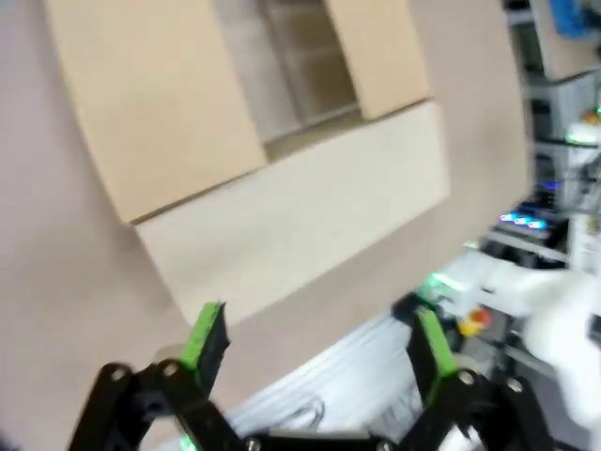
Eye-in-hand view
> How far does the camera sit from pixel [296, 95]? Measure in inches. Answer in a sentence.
Relative to the camera, pixel [296, 95] sits at a depth of 15in.
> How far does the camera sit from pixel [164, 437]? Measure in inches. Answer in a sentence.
Relative to the camera, pixel [164, 437] sits at a depth of 15in.
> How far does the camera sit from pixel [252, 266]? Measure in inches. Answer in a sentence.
Relative to the camera, pixel [252, 266] sits at a depth of 12in.
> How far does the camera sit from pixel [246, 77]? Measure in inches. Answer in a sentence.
Relative to the camera, pixel [246, 77] sits at a depth of 14in.
